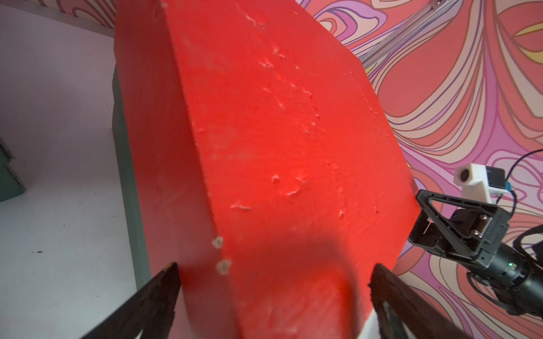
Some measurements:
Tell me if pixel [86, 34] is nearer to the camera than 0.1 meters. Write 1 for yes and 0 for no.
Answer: 0
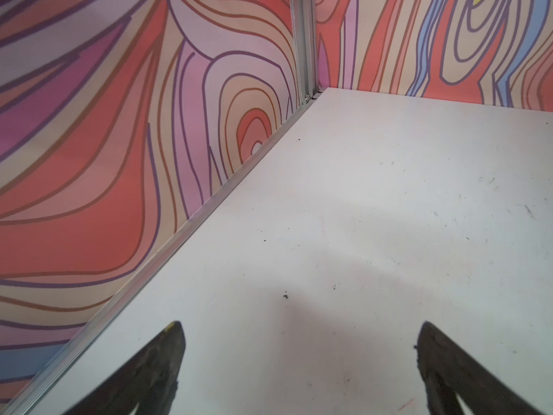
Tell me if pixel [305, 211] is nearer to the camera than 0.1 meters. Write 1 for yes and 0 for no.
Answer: 0
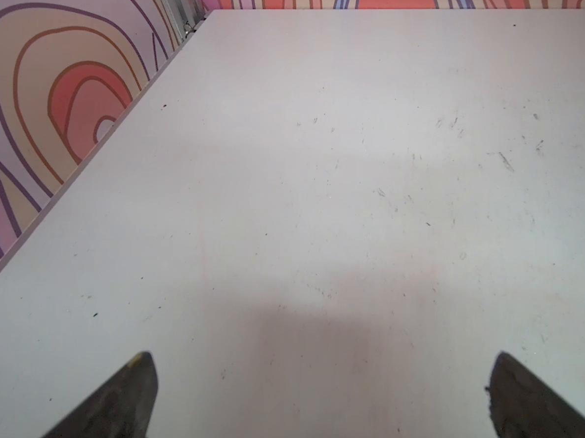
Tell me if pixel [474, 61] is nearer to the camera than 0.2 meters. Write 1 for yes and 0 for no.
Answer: 0
